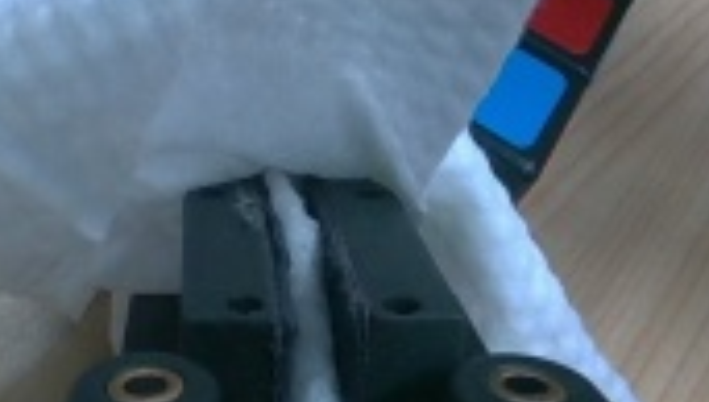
Depth reading at the spot at 342,288? Round it.
=> 8 cm
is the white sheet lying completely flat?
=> No, it's folded.
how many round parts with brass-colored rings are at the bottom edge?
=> There are two of them.
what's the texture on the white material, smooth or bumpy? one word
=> Bumpy
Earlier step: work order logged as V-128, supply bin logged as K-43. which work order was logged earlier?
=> Work order V-128
